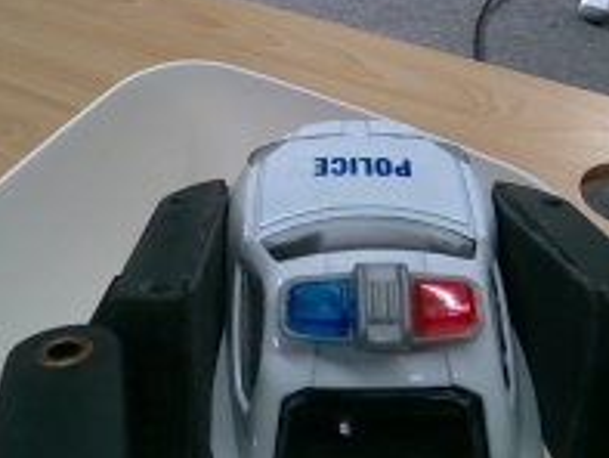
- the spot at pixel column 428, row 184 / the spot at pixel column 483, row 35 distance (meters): 1.564
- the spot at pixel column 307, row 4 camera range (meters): 1.633
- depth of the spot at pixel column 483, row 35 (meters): 1.528
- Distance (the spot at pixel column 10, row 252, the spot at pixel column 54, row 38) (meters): 0.339
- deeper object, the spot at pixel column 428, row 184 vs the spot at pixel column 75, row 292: spot at pixel column 75, row 292
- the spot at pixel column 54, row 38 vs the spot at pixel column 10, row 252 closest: spot at pixel column 10, row 252
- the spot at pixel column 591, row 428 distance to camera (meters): 0.070
